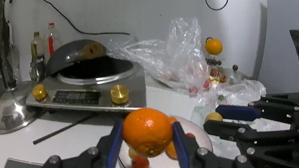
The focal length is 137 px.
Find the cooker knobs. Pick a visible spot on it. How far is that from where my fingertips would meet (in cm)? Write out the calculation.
Where the fingertips would meet: at (146, 126), depth ≈ 13.1 cm
Cooker knobs: at (119, 90), depth ≈ 27.6 cm
Forward = object depth − fingertip depth = 27.6 − 13.1 = 14.5 cm
Right of the fingertips ≈ -5.4 cm
Down from the fingertips ≈ -3.6 cm
Total distance = √(forward² + right² + down²) = √(14.5² + (-5.4)² + (-3.6)²) = 15.9 cm
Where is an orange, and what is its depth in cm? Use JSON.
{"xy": [147, 132], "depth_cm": 9.8}
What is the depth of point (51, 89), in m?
0.298
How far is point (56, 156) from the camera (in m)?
0.063
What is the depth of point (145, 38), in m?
0.679
